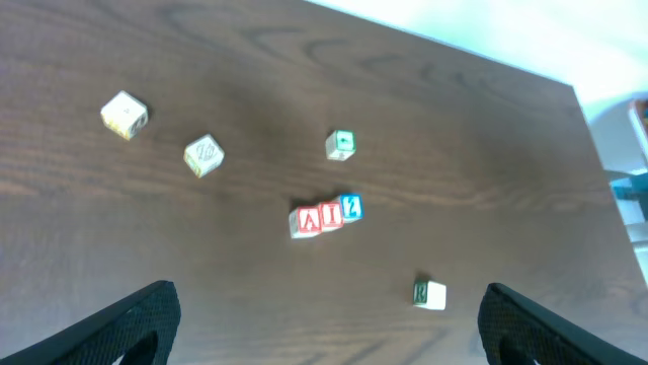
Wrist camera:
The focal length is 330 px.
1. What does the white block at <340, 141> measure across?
about 41 mm
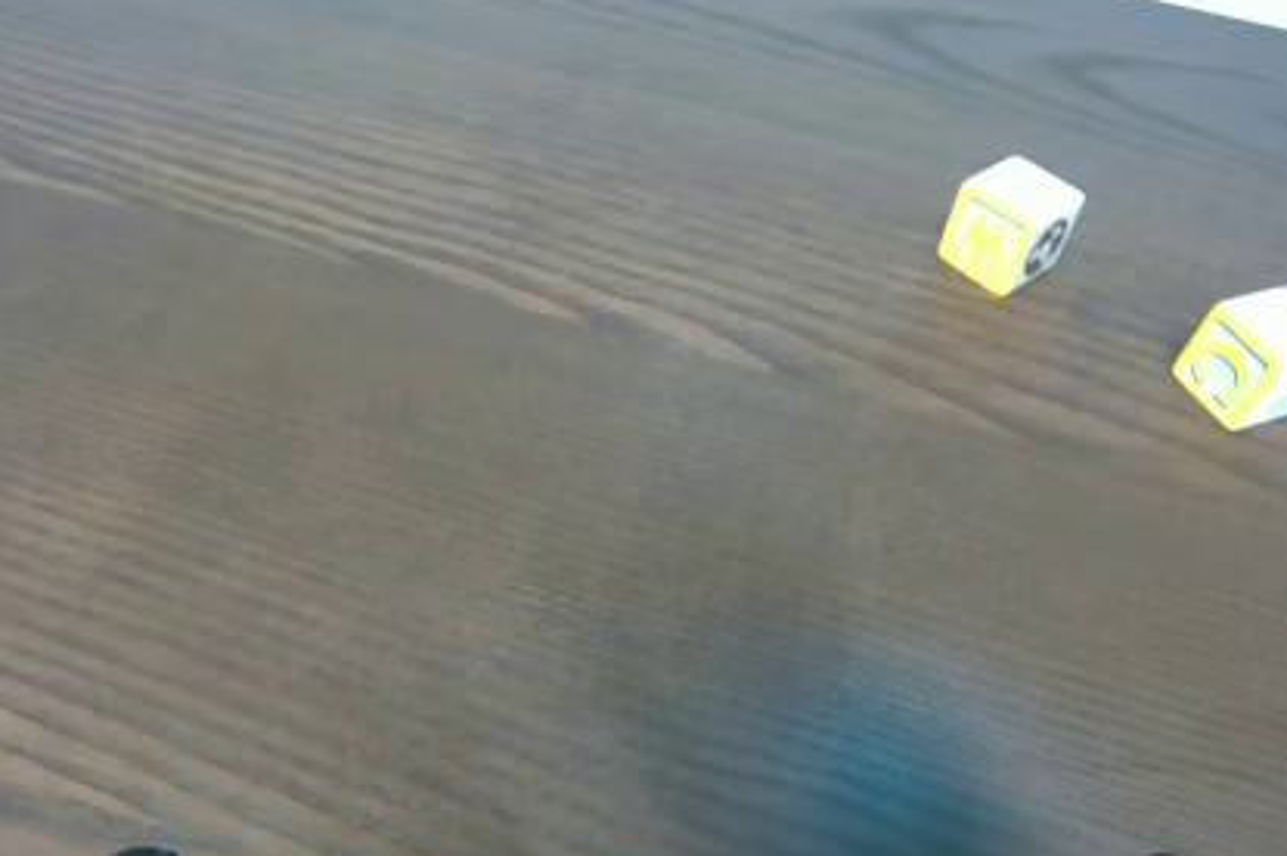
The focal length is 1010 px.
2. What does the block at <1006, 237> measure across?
about 40 mm
